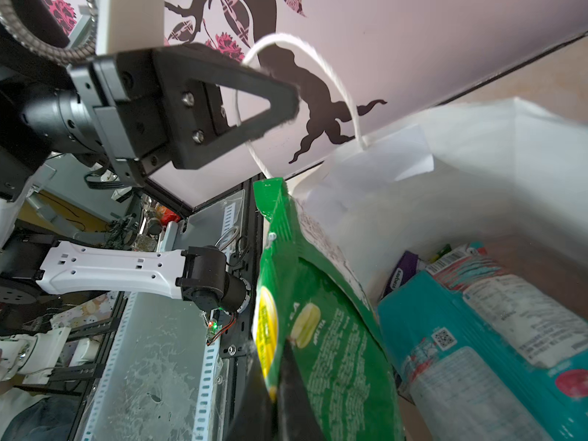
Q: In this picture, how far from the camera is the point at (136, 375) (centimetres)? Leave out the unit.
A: 55.3
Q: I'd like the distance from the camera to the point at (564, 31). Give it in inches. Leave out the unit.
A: 17.8
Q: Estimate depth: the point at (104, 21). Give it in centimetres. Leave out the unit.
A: 11.9
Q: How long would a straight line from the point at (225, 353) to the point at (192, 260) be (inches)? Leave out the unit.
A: 7.1
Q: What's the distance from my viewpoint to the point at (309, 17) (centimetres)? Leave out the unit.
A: 40.5
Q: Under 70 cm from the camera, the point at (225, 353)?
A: yes
